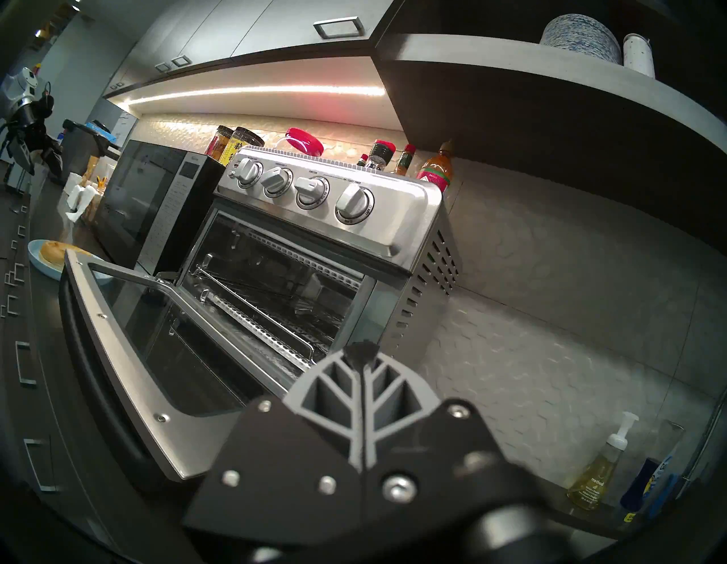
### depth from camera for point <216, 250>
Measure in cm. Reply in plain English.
The distance from the camera to point <216, 250> is 47.9 cm.

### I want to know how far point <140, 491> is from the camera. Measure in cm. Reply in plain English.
The z-distance from the camera to point <140, 491> is 15.5 cm.

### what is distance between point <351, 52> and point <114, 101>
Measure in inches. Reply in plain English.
The segment joining point <351, 52> and point <114, 101> has a length of 82.6 in.

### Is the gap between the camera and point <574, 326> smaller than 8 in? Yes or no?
no

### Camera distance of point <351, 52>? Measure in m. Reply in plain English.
From where the picture was taken, point <351, 52> is about 0.494 m away.

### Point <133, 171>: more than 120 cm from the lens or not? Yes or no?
no

